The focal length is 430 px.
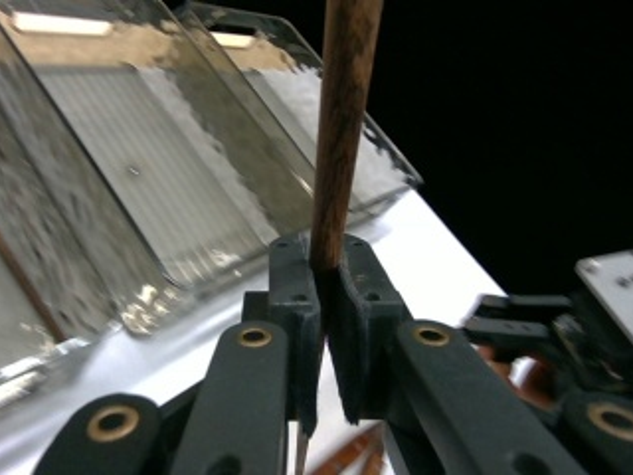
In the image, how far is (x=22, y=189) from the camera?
22.6 centimetres

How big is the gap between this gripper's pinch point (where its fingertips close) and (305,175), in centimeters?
25.1

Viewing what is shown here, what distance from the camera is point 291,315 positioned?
3.05 inches

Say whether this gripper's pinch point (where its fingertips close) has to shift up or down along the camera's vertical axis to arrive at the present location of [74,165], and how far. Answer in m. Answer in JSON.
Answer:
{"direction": "up", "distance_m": 0.051}

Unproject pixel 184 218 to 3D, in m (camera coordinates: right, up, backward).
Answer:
(-0.109, 0.016, -0.346)

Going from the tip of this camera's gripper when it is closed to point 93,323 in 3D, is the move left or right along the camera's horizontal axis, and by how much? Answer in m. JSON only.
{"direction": "left", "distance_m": 0.116}

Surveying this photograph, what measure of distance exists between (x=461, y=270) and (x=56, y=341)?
1.558 ft

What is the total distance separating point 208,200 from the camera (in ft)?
1.226

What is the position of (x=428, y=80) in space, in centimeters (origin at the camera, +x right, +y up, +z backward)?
(28.9, 41.2, -114.9)

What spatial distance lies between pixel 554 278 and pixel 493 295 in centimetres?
94.1

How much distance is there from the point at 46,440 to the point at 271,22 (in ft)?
1.533

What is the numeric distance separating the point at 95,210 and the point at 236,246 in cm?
13.5

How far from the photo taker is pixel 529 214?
1111 mm

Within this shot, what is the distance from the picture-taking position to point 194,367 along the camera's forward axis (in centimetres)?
28.3

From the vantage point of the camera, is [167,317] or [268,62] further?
[268,62]

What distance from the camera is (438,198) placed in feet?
4.021

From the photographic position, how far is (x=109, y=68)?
0.395 m

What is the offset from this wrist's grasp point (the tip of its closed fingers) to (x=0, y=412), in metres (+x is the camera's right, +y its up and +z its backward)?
(-0.156, -0.079, -0.084)

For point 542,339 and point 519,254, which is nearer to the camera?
point 542,339

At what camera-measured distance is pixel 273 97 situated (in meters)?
0.546

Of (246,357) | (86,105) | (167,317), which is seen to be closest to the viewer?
(246,357)

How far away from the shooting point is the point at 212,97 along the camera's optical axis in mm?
372

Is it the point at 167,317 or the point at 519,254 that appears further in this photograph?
the point at 519,254

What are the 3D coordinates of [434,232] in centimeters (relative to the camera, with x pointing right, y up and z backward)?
(15.5, 0.7, -58.7)

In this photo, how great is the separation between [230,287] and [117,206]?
114 mm

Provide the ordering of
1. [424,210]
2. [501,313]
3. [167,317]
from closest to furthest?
[167,317]
[501,313]
[424,210]

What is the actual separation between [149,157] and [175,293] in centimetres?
17.9
